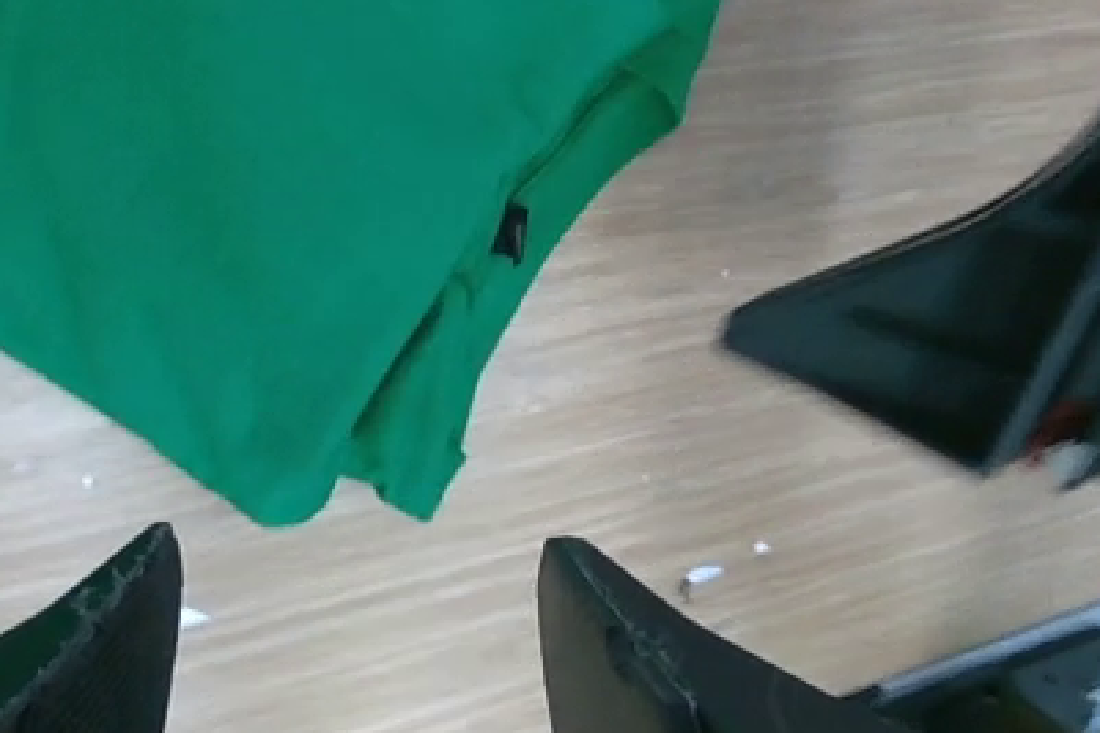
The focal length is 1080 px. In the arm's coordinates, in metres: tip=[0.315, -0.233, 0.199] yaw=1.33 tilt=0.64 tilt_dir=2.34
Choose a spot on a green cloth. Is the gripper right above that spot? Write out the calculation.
Green cloth: at (165, 67)
Going straight down, the gripper lands at: (138, 284)
Error right in the image ≈ 0.011 m
Error up in the image ≈ 0.059 m
Image right, in the arm's axes = (cos(yaw), sin(yaw)) = (cos(1.33), sin(1.33)) = (0.238, 0.971)
Image up, in the arm's axes = (-sin(yaw), cos(yaw)) = (-0.971, 0.238)
Move = error right × image right + error up × image up = 0.011 × (0.238, 0.971) + 0.059 × (-0.971, 0.238) = (-0.055, 0.025) m
Target = tip + move = (0.315, -0.233) + (-0.055, 0.025) = (0.260, -0.208) m
Distance to move = √((-0.055)² + 0.025²) = 0.060 m
Lined up (within 0.02 m)? 0.060 ≥ 0.02, so no
